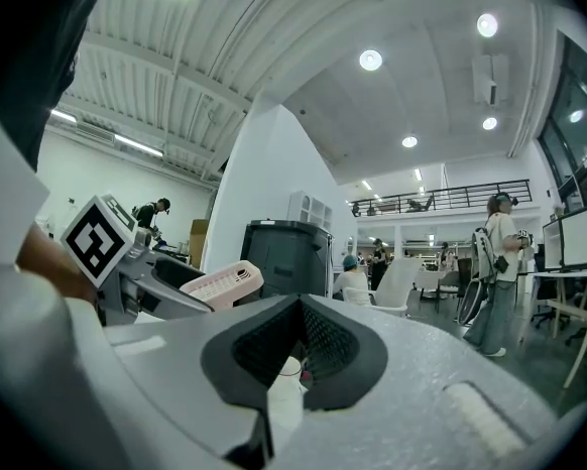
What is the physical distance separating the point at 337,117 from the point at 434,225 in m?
4.915

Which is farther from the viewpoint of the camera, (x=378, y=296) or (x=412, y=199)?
(x=412, y=199)

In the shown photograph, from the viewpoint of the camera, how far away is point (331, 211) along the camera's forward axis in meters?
3.079

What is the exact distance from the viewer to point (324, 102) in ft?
12.346

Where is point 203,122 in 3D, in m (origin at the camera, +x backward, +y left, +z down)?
(-1.906, 1.493, -1.792)

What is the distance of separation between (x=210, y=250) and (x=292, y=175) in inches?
82.84

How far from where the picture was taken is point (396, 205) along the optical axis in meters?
5.193

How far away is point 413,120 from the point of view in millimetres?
3316

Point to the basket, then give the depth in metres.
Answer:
(221,283), 0.228 metres

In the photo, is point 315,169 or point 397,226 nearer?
point 315,169

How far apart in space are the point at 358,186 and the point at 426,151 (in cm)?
323.6

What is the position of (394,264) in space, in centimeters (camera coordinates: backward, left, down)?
(-111.8, -83.6, 25.9)

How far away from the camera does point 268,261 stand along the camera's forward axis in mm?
984

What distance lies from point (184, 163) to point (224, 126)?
7.099 feet

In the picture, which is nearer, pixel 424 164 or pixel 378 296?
pixel 378 296

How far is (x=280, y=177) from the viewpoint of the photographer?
242.0 centimetres

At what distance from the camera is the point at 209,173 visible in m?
3.281

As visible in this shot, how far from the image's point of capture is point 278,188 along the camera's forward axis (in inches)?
94.56
